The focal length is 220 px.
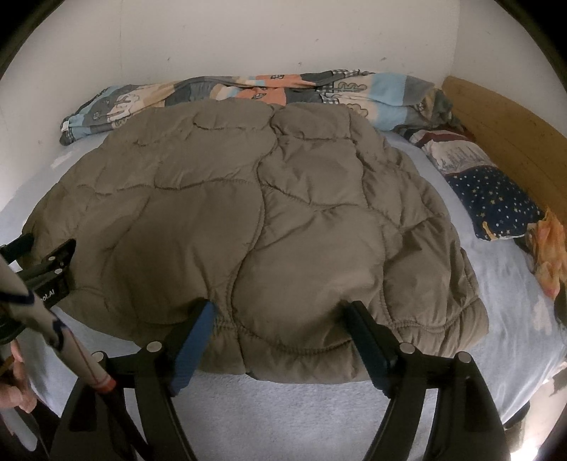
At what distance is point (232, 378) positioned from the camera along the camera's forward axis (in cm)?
15.1

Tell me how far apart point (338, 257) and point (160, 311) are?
0.11 m

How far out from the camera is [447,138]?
1.811ft

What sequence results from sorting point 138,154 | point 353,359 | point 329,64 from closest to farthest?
point 353,359 < point 138,154 < point 329,64

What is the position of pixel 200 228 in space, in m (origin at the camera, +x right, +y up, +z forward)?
(-0.049, 0.009, 0.129)

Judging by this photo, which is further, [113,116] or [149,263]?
[113,116]

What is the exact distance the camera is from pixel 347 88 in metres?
0.60

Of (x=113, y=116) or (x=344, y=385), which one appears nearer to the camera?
(x=344, y=385)

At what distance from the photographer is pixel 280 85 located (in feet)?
2.03

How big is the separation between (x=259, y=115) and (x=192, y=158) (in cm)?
10.6

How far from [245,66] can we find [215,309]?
1208 millimetres

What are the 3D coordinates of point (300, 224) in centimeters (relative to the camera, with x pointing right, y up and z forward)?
(1.3, 1.2, 13.8)

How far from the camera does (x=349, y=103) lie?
1.879ft

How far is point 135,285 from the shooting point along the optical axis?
113 mm

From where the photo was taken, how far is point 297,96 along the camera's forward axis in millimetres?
582

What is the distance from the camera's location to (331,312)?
0.373 feet

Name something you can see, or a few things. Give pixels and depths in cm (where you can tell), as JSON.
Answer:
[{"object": "wooden headboard", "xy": [513, 131]}, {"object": "starry pillow", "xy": [496, 202]}, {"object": "rolled patterned duvet", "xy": [247, 92], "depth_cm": 58.9}, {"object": "white wall", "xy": [247, 38]}]

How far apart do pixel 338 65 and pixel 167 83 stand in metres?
0.84
